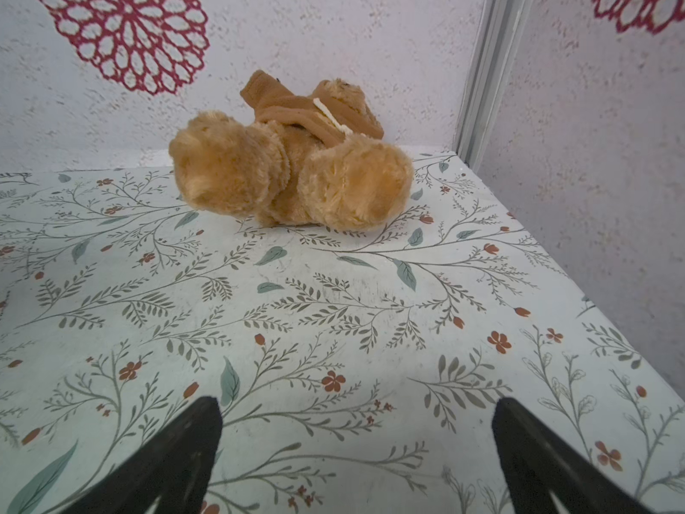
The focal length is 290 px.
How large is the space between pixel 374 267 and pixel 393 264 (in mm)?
18

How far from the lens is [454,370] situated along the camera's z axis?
205 millimetres

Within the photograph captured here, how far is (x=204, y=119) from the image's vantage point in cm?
19.9

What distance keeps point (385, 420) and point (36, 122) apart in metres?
0.576

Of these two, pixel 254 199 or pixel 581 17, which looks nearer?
pixel 254 199

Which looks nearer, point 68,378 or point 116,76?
point 68,378

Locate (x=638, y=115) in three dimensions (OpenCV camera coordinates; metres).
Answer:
(0.251, -0.111, 0.228)

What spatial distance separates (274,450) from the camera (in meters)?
0.173

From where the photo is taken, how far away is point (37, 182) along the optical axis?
0.391 metres

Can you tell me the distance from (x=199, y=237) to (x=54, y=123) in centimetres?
31.8

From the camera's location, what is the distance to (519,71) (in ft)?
1.148

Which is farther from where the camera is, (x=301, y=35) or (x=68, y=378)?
(x=301, y=35)

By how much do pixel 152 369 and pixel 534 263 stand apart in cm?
33.9

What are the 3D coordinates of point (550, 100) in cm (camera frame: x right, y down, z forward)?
(23.6, -16.5, 31.0)

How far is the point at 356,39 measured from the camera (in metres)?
0.408

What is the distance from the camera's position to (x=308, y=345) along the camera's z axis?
0.221 metres

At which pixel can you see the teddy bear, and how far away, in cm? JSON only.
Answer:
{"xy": [292, 170], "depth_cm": 27.0}

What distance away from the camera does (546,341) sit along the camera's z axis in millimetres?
219
